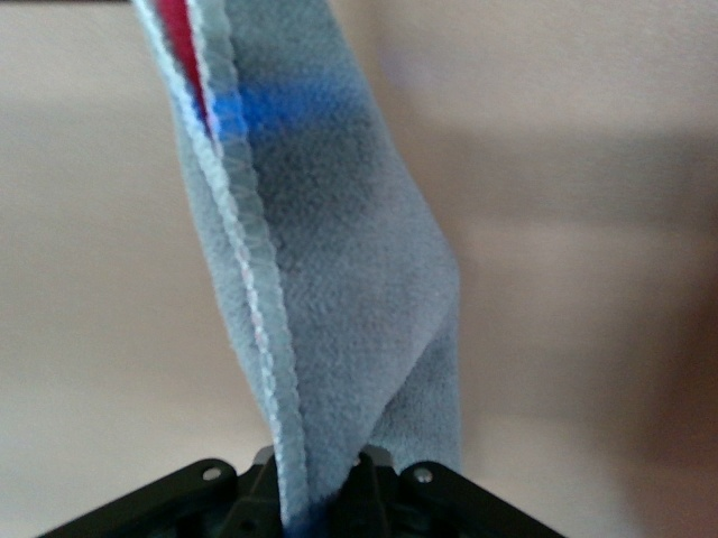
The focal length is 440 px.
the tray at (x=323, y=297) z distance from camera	tray not found
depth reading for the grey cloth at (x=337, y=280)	115 millimetres
